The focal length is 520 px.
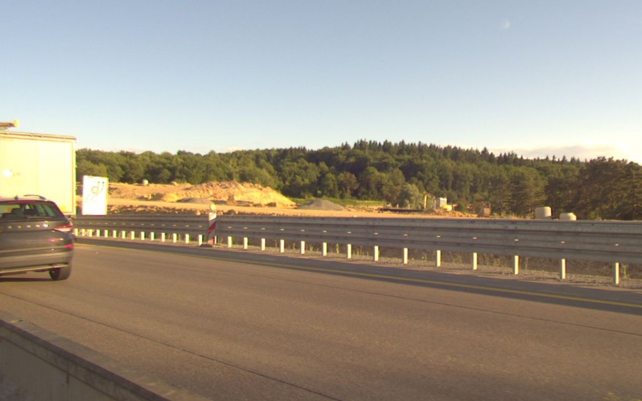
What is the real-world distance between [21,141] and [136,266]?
802 centimetres

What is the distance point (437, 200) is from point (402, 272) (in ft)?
161

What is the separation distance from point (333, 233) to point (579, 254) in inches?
266

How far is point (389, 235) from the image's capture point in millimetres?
12969

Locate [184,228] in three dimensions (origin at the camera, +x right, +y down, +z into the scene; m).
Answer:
(-5.23, 1.05, 20.82)

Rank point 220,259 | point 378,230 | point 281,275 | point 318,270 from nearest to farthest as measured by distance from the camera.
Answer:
point 281,275
point 318,270
point 378,230
point 220,259

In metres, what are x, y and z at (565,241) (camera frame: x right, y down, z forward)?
(4.67, 0.77, 9.57)

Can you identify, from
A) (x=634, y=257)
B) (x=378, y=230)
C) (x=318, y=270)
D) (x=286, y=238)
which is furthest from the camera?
(x=286, y=238)

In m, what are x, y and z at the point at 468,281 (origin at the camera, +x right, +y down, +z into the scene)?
(2.74, 1.46, 9.51)

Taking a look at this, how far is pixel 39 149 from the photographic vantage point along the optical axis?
18.5m

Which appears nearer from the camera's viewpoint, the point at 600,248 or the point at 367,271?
the point at 600,248

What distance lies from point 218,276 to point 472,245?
5.42 metres

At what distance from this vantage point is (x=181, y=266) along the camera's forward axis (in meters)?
12.8

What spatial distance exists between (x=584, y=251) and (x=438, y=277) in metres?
2.77

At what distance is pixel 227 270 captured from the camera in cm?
1193

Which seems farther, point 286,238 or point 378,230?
point 286,238

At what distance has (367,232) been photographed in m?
13.5

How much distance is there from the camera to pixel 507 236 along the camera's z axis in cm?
1049

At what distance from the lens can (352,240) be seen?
14.0 meters

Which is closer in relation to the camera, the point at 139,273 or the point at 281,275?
the point at 281,275

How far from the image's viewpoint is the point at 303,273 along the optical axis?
11094 millimetres

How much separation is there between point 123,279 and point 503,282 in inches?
291

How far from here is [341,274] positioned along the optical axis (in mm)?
10659
